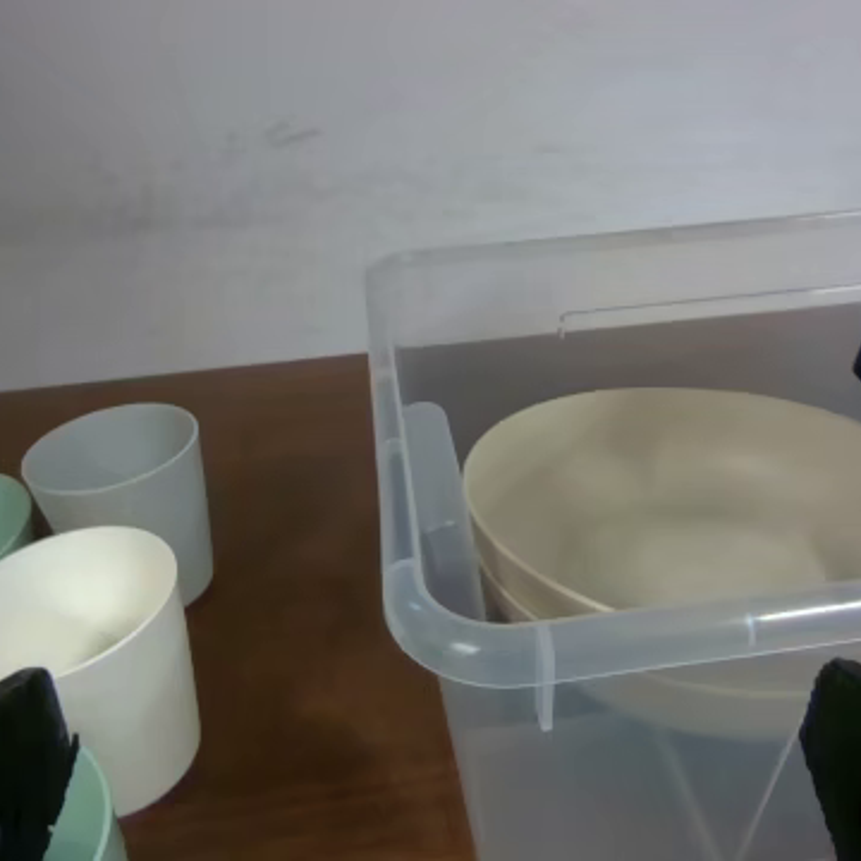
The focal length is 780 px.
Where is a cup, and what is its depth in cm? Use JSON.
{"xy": [115, 458], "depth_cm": 37.4}
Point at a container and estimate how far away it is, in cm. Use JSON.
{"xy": [725, 307], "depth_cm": 40.7}
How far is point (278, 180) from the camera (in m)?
0.551
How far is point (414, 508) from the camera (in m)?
0.188
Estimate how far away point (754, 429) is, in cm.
38.0
